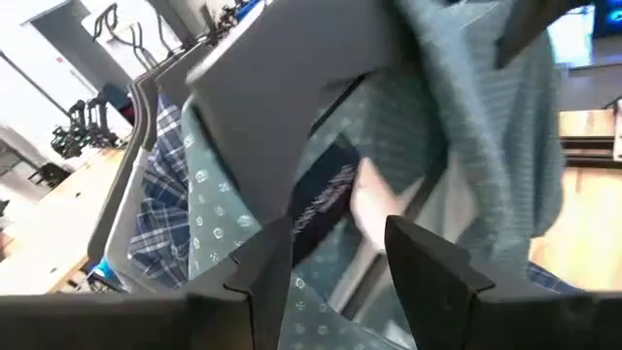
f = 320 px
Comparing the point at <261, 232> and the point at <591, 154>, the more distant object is the point at <591, 154>.
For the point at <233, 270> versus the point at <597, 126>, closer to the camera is the point at <233, 270>.
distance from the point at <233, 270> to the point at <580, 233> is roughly 0.658 m
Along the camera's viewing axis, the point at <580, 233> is 0.524 m out.
